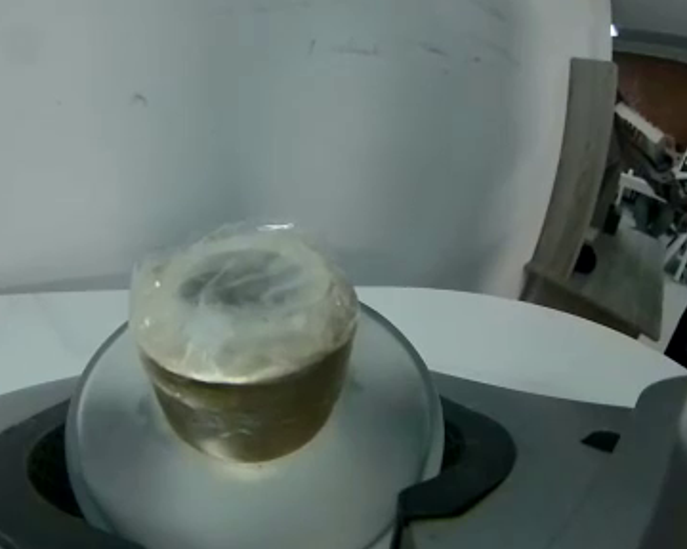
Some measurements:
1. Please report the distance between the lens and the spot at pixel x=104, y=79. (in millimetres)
124
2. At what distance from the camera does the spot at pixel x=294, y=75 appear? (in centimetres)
21.6
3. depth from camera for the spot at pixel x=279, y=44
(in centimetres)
19.4
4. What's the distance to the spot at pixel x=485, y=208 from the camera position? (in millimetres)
560
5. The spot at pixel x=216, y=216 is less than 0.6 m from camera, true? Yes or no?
yes
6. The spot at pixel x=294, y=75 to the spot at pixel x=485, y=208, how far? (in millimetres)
467
